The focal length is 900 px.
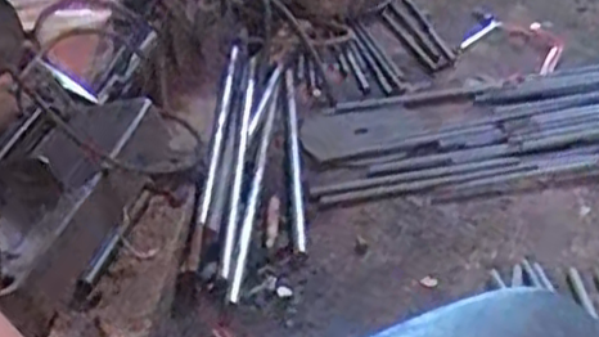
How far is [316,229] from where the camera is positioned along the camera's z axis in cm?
131.2

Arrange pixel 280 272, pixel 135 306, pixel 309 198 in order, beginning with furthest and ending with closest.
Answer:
pixel 309 198 > pixel 280 272 > pixel 135 306

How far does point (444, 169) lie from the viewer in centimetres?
139.4

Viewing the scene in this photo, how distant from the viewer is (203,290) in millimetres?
1227

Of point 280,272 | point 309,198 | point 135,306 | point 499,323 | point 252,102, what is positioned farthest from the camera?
point 252,102

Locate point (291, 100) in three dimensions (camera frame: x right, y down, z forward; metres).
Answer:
(-0.015, -0.127, 1.697)

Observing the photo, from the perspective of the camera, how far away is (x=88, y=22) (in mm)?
1822

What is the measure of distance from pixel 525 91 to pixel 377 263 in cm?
51.8

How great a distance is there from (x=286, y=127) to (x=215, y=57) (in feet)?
0.75

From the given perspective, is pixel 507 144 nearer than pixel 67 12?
Yes

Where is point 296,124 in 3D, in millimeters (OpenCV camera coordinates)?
(-5, -79, 1616)

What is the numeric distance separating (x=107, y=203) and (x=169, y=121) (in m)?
0.27

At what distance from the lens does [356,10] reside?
2.06 metres

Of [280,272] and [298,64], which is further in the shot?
[298,64]

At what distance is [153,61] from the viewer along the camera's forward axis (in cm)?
168.6

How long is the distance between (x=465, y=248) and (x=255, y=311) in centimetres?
31.5

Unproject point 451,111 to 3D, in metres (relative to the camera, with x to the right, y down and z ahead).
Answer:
(0.275, -0.103, 1.612)

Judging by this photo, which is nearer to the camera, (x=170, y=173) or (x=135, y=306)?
(x=135, y=306)

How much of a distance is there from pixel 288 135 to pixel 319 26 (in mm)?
552

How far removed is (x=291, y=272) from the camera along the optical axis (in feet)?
4.03

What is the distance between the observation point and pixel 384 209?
1.32m

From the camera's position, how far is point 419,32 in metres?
1.93

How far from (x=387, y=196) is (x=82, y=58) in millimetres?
756
